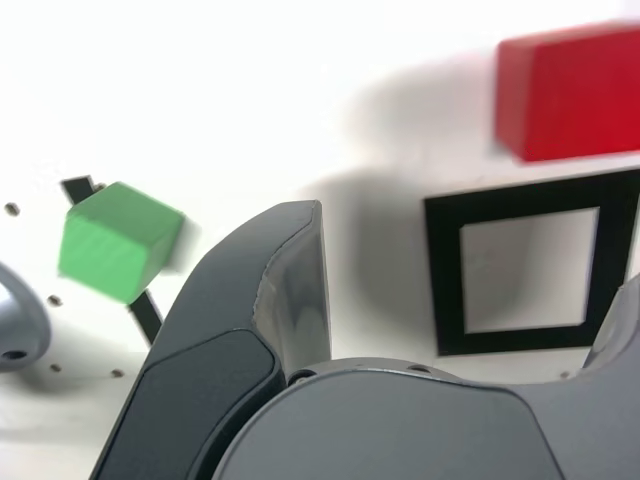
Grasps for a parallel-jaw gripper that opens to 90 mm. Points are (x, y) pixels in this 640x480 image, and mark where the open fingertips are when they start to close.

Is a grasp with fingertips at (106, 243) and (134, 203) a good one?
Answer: No

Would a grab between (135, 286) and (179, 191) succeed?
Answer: Yes

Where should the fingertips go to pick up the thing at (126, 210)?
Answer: [[82, 192], [182, 268]]

